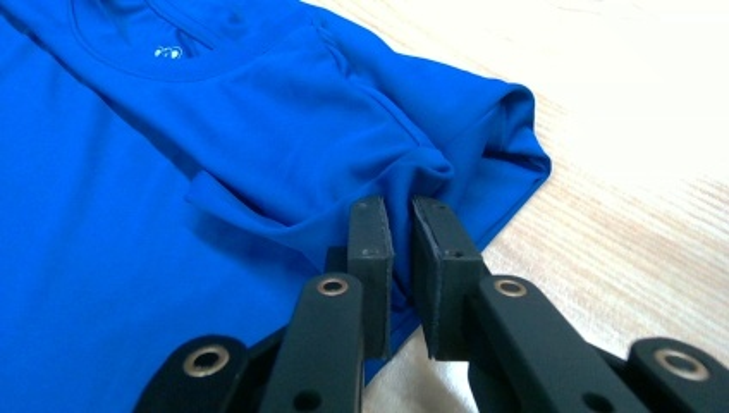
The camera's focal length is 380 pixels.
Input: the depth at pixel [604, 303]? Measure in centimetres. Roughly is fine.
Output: 10 cm
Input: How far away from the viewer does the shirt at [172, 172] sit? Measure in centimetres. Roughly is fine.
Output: 13 cm
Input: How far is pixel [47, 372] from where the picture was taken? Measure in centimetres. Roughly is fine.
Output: 9 cm
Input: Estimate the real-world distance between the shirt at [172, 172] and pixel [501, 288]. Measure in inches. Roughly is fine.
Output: 4 in
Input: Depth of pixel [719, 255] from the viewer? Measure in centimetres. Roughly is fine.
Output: 11 cm
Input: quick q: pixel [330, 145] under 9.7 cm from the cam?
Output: No
